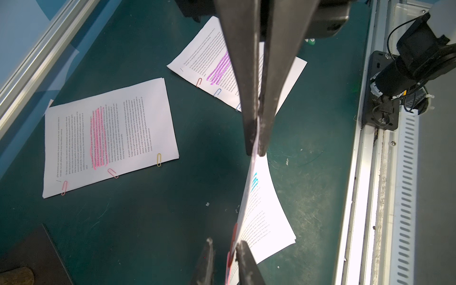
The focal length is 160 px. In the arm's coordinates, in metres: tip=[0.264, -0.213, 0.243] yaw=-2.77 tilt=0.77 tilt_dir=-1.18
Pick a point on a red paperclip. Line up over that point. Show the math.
Red paperclip: at (65, 182)
Spot straight below the gripper: (228, 219)
Error right in the picture ≈ -0.345 m
Error up in the picture ≈ 0.073 m
Picture right, in the arm's axes = (cos(yaw), sin(yaw)) = (cos(-2.77), sin(-2.77)) = (-0.932, -0.363)
Picture up, in the arm's axes = (-sin(yaw), cos(yaw)) = (0.363, -0.932)
Move = error right × picture right + error up × picture up = -0.345 × (-0.932, -0.363) + 0.073 × (0.363, -0.932) = (0.348, 0.057) m
Target = tip + move = (0.264, -0.213) + (0.348, 0.057) = (0.612, -0.156) m
Distance to move = √(0.348² + 0.057²) = 0.353 m
Lined up to begin with (within 0.02 m)? 0.353 ≥ 0.02, so no
